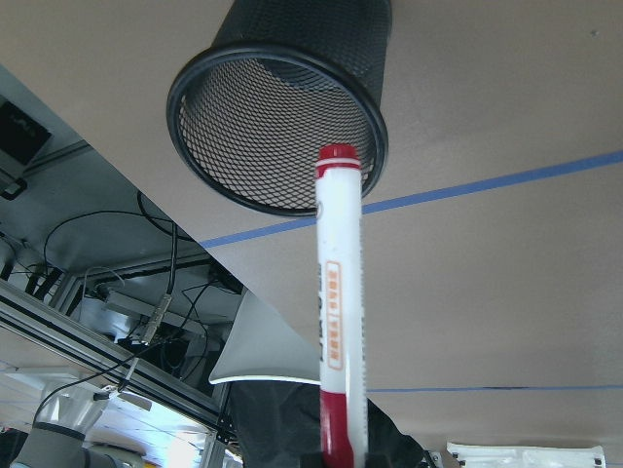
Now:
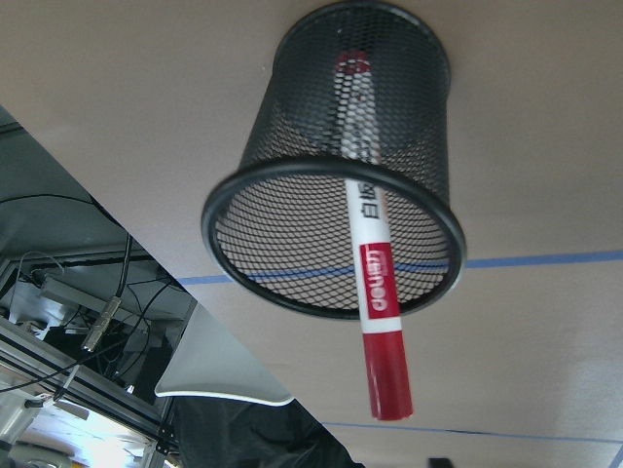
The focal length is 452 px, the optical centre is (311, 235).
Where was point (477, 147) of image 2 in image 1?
[432, 64]
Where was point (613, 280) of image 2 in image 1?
[601, 190]
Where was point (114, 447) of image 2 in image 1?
[179, 441]
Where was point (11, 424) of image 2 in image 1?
[82, 416]
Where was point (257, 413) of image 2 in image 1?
[306, 395]
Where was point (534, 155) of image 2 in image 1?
[487, 64]
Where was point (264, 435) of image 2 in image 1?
[314, 416]
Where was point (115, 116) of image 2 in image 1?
[121, 84]
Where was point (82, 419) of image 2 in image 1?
[146, 411]
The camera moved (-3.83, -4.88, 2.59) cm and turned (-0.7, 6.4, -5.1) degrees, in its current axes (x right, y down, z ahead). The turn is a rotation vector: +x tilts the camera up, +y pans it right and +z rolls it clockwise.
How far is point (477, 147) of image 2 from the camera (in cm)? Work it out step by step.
Match in image 1: (432, 64)
Lens distortion: small
Without the rotation = (432, 64) rotated by (0.7, -6.4, 5.1) degrees = (394, 71)
Parallax in x = 394 - 477 = -83 px
Pixels from centre = 394 - 311 = 83 px
Depth = (focal length * move right - pixels from centre * move ahead) / parallax = (452 * (-3.83) - 83 * 2.59) / (-83) = (-1731.16 - 214.97) / (-83) = -1946.13 / (-83) = 23.4 cm
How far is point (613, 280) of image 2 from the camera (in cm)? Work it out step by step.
Match in image 1: (601, 190)
Lens distortion: small
Without the rotation = (601, 190) rotated by (0.7, -6.4, 5.1) degrees = (537, 210)
Parallax in x = 537 - 613 = -76 px
Pixels from centre = 537 - 311 = 226 px
Depth = (focal length * move right - pixels from centre * move ahead) / parallax = (452 * (-3.83) - 226 * 2.59) / (-76) = (-1731.16 - 585.34) / (-76) = -2316.5 / (-76) = 30.5 cm
